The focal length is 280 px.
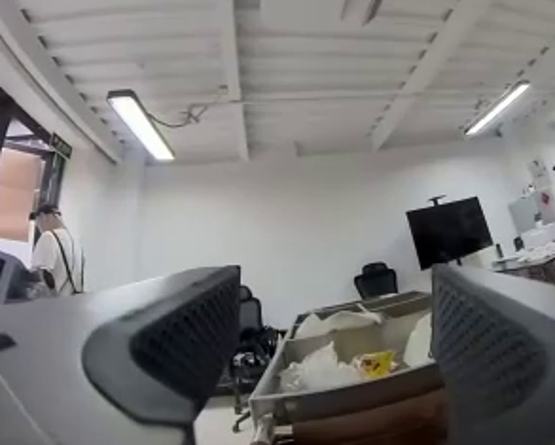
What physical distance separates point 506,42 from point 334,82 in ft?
6.542

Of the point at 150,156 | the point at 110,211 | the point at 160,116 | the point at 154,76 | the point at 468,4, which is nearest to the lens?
the point at 468,4

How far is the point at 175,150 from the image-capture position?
354.6 cm

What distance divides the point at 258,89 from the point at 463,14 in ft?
6.614

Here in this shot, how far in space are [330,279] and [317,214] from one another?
2.731ft

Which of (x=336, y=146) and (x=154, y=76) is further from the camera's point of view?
(x=336, y=146)

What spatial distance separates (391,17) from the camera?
1.716 metres

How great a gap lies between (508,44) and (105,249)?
5.093m

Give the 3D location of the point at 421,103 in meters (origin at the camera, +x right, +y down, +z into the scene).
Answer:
(1.776, -1.403, 3.015)

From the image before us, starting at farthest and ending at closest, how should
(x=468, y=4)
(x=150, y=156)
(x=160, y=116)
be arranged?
1. (x=150, y=156)
2. (x=160, y=116)
3. (x=468, y=4)

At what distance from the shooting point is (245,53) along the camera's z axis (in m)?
2.060

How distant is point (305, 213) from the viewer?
380.8cm

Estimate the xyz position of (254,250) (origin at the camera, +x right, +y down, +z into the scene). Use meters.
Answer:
(-0.279, 0.350, 3.711)

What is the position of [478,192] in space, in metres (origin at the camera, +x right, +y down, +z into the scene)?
(3.192, -0.299, 3.953)

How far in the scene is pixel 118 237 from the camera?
3352mm

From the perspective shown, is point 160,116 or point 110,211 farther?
point 110,211

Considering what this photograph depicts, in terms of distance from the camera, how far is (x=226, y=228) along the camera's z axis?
12.232ft

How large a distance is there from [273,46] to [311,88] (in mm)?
754

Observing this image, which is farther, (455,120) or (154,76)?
(455,120)

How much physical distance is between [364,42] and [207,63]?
1377 mm

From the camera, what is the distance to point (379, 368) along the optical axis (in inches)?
19.51

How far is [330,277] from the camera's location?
371.0 cm

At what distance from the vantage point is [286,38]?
1917 millimetres
